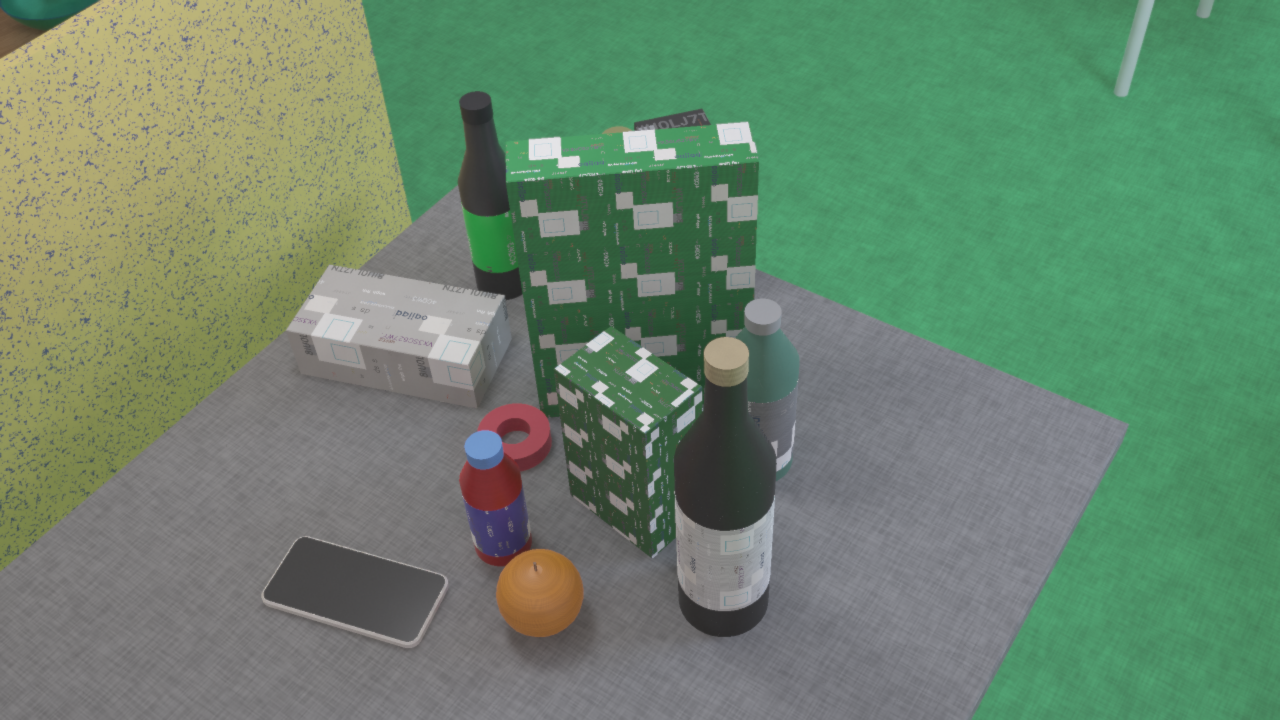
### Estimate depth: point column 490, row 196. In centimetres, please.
123.0 cm.

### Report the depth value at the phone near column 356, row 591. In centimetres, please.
108.2 cm.

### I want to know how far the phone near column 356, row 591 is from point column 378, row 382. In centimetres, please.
23.9 cm.

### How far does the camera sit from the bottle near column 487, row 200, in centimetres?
123.3 cm.

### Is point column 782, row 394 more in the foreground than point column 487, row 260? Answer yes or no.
Yes.

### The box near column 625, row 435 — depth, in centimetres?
100.4 cm.

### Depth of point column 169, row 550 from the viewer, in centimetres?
113.0 cm.

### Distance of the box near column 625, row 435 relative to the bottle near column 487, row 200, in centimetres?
34.2 cm.

